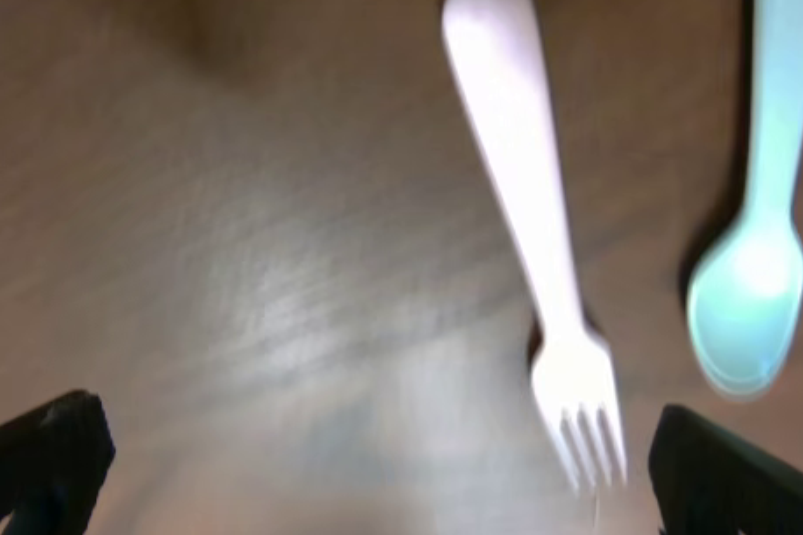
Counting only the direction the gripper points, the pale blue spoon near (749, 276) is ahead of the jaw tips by 7.2 centimeters.
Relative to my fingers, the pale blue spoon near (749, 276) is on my right.
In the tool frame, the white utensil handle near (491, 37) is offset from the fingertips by 2.9 centimeters right, 5.8 centimeters up and 7.7 centimeters forward.
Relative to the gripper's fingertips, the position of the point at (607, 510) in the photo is lower.
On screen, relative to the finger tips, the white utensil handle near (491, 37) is higher.
